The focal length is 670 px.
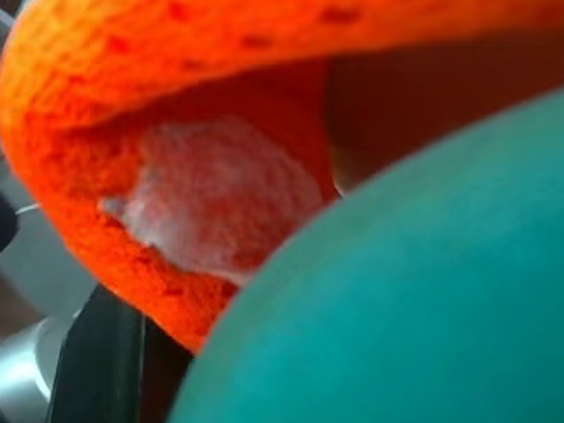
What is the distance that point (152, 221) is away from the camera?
0.059 metres

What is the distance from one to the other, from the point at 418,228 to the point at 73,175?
2.9 cm

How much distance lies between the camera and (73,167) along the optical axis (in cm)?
5.6

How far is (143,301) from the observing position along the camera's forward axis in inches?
2.47

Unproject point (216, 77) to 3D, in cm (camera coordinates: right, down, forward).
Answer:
(-0.6, -1.1, 5.6)

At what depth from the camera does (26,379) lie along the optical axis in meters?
0.411

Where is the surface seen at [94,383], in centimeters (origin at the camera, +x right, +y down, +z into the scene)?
(-1.8, 1.7, 6.6)

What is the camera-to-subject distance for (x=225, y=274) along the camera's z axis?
62mm

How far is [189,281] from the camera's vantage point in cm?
6.2

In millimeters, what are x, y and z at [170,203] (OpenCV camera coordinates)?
(-10, -1, 59)

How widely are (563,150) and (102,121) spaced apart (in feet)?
0.115

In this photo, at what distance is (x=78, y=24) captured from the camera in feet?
0.165

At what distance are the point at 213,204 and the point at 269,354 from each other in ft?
0.046

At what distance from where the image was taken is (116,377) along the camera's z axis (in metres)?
0.064

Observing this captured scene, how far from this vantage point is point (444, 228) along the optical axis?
0.051m
